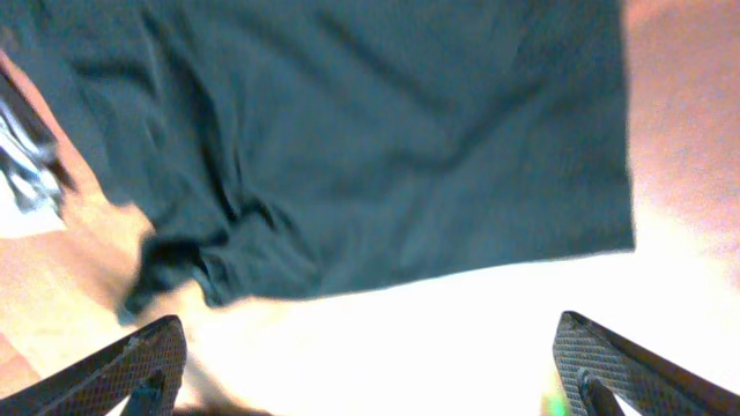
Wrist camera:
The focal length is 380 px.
[request] To grab the black garment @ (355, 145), do I steer left or right? Tell me briefly.
[reply] Left, that's it.
[request] How far must you still advance to be level with the black garment? A rough figure will do. Tell me briefly.
[reply] The black garment: 23cm.
